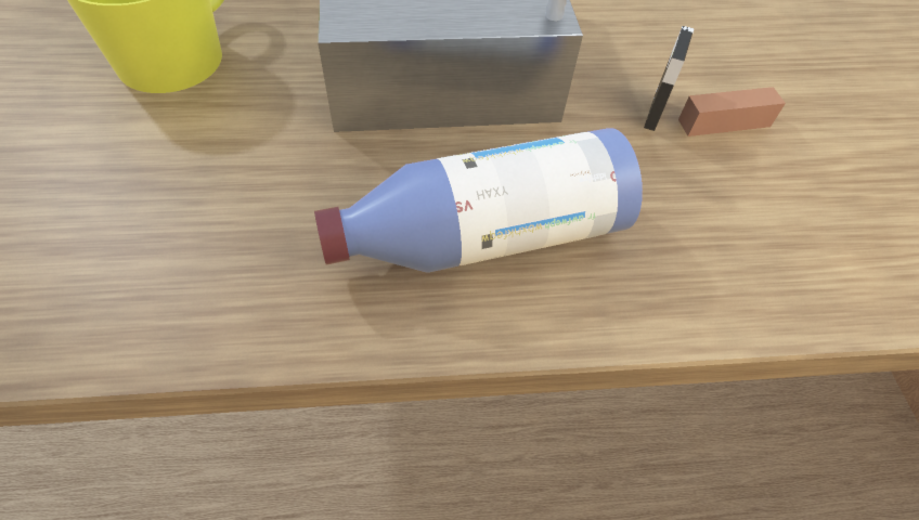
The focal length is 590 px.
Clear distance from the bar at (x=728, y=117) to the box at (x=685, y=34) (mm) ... 14
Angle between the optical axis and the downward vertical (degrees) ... 34
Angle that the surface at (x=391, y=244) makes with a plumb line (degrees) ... 20
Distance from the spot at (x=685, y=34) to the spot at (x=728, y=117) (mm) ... 68
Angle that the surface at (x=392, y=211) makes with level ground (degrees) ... 35
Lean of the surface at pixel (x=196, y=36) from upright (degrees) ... 5
